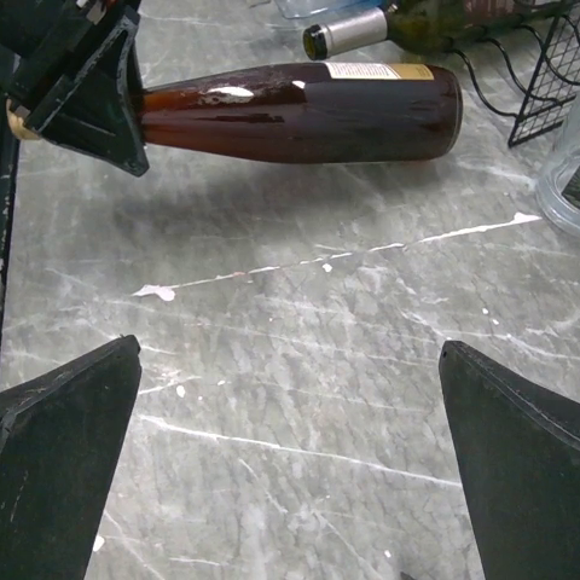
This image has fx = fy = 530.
<question>If the arm must stay on the far side of the dark brown bottle at (302, 111) from the wine bottle at (423, 24), which side of the dark brown bottle at (302, 111) should it be on, right or left?</question>
<answer>left</answer>
<question>To shrink the gap between the wine bottle at (423, 24) and the dark brown bottle at (302, 111), which way in the picture should the wine bottle at (423, 24) be slid, left or right?</question>
<answer>left</answer>
